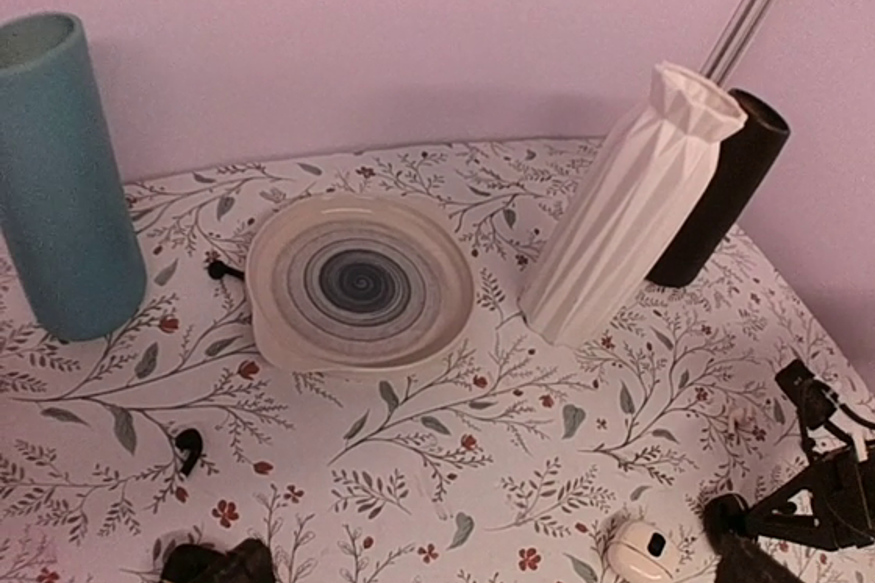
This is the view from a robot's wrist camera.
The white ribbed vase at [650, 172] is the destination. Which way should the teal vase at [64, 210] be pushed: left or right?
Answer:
right
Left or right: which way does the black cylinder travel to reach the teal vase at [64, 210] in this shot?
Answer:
left
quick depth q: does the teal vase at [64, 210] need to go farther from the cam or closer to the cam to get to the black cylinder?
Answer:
farther
